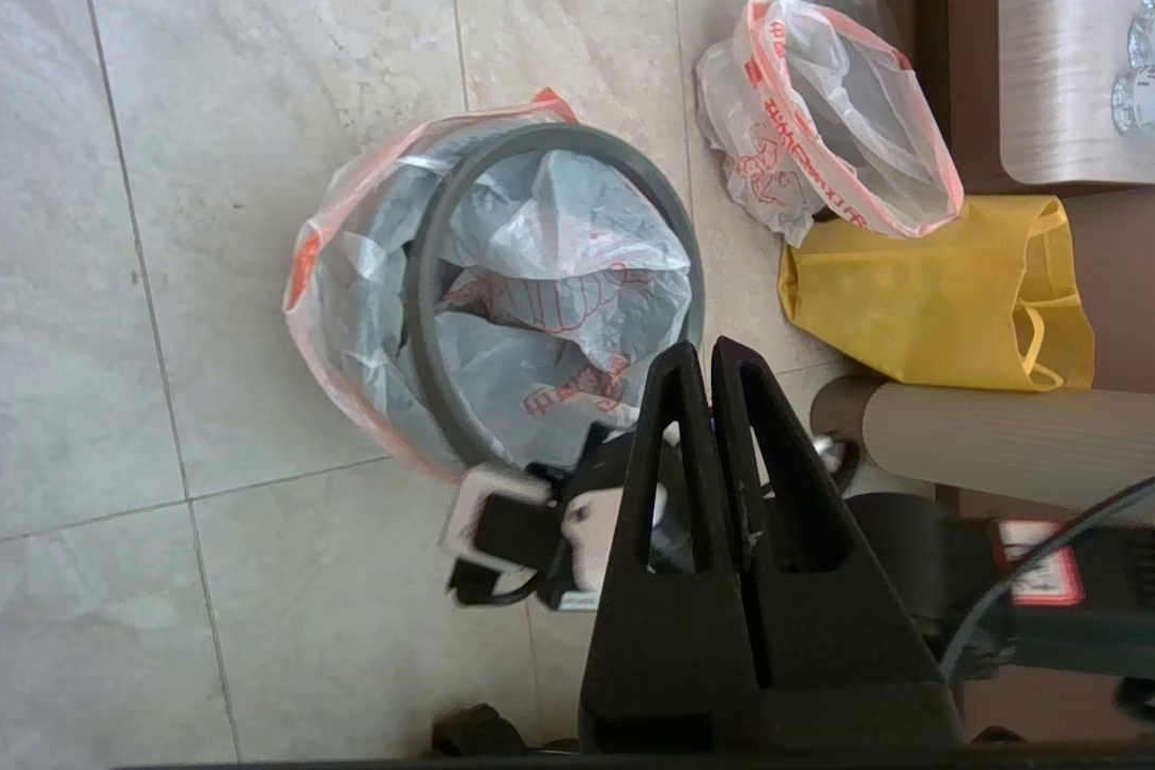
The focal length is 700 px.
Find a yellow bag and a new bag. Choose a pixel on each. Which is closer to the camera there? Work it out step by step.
Yellow bag: at (927, 289), depth: about 87.8 cm
New bag: at (564, 268), depth: about 49.8 cm
Compare the depths: 49.8 < 87.8
Closer: new bag
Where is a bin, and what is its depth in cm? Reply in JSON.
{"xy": [360, 322], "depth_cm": 41.8}
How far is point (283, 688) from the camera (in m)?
0.664
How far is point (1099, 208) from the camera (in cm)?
101.7
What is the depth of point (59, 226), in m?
0.548
